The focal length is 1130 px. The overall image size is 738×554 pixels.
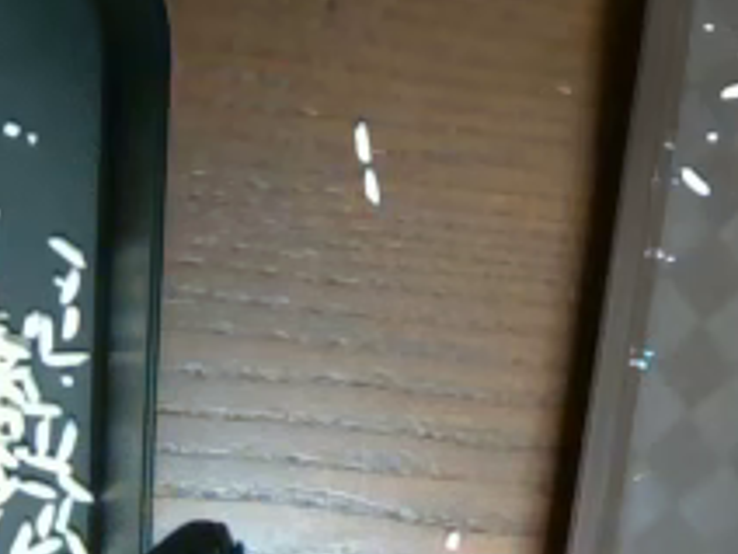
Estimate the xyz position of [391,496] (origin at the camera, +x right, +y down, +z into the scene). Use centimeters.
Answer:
(0.5, 3.9, 21.1)

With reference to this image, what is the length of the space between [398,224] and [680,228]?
0.175ft

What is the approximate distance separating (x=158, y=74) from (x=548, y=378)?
8.8 centimetres

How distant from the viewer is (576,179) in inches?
8.11

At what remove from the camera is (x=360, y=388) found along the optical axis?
20.6 centimetres

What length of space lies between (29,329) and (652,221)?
0.109m

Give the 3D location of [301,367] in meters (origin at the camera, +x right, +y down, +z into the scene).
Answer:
(-0.011, 0.015, 0.204)

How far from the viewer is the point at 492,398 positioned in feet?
0.691

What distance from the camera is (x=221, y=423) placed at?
20.3 cm

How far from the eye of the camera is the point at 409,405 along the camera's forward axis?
0.208 m

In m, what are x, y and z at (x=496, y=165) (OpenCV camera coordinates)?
(0.023, -0.020, 0.203)

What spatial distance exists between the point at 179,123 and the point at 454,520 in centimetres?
8.7

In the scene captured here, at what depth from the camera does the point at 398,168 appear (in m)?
0.200

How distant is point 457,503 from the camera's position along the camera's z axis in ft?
0.698

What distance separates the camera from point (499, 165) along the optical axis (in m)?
0.203

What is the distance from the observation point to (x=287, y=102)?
0.195 metres
